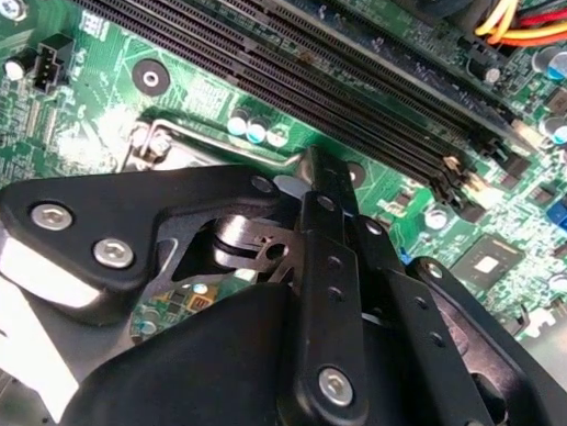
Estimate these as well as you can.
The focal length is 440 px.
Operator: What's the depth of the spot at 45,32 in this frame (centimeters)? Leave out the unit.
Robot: 13.2
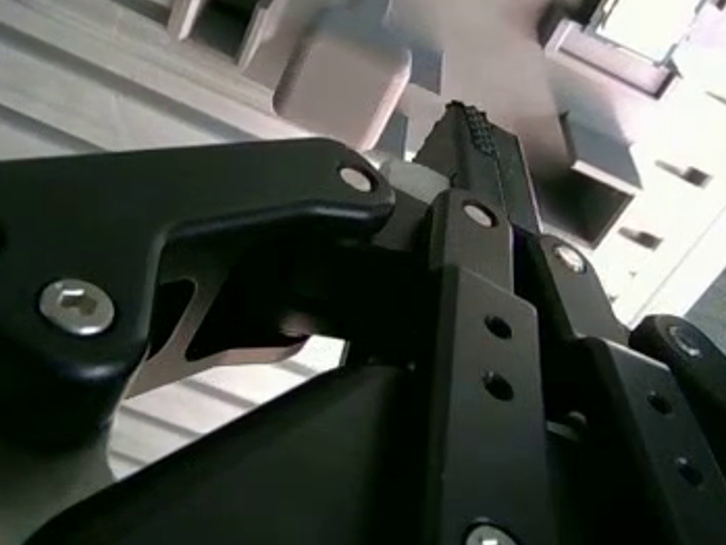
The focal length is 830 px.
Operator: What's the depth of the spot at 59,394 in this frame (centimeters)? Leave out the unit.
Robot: 7.3
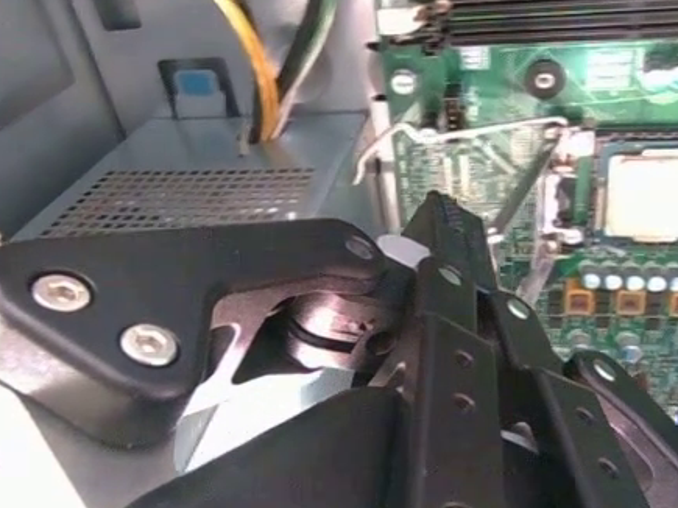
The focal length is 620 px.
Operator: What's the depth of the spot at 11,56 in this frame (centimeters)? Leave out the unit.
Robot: 20.0
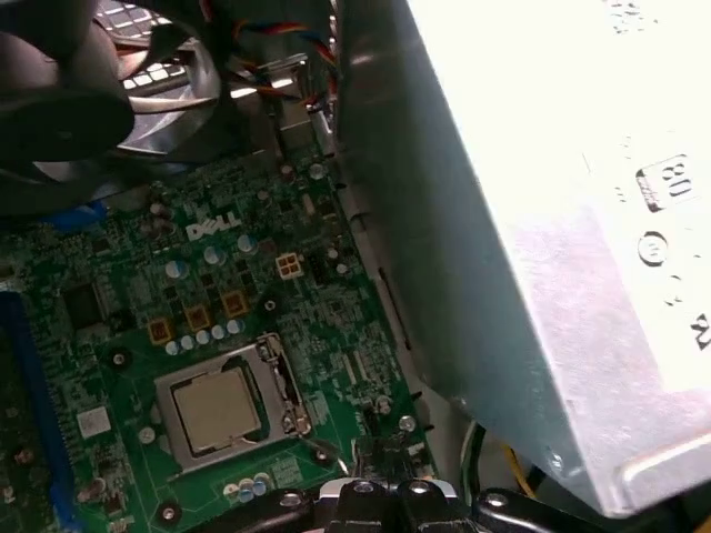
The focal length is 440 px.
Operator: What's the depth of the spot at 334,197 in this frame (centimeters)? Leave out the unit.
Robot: 22.1
